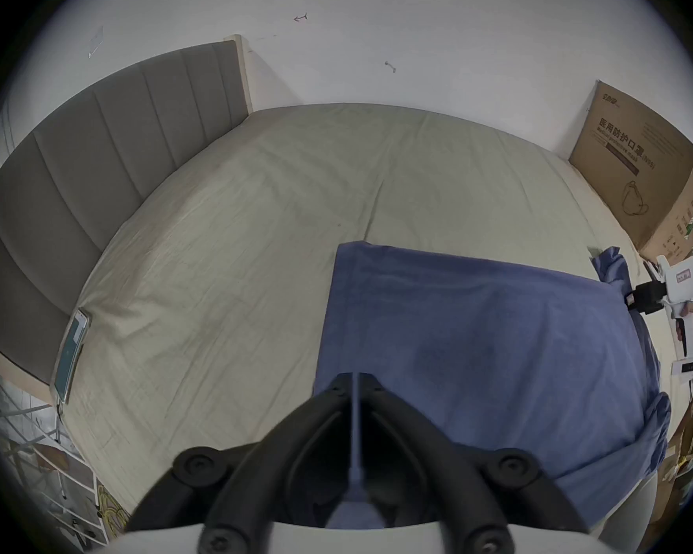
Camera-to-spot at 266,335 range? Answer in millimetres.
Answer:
198 millimeters
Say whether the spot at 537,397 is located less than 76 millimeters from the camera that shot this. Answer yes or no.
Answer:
no
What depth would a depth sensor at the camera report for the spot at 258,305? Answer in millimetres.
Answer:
216 millimeters
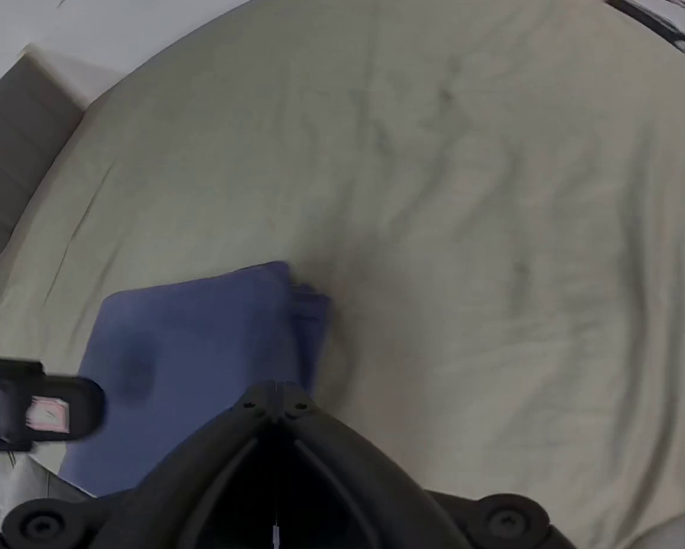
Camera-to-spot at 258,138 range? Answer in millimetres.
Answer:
371 millimeters
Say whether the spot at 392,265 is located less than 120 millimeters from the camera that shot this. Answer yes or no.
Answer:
no
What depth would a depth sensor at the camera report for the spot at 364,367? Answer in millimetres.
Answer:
221 millimeters
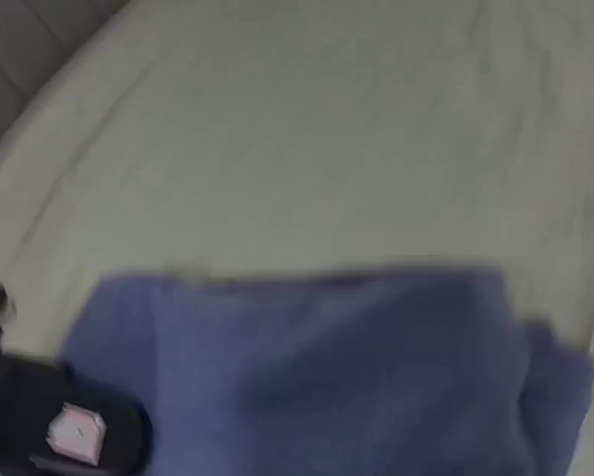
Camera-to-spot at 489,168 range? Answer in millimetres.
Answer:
199 millimeters
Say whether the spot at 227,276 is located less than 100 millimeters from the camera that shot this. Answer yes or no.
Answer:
no
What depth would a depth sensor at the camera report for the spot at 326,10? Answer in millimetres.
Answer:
387 millimeters
